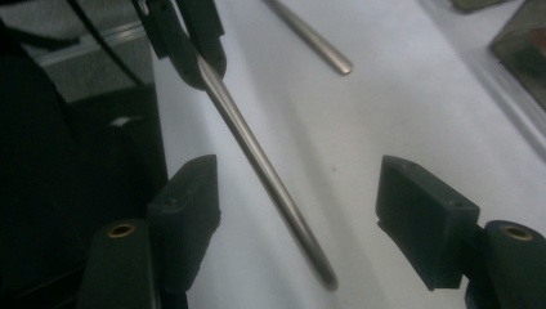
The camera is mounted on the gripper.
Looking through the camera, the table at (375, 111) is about 203 millimetres away.
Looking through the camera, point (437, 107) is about 201 millimetres away.
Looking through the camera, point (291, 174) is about 187 millimetres away.
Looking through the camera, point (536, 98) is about 193 millimetres away.
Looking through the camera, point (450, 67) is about 214 millimetres away.
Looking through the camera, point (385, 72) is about 217 millimetres away.
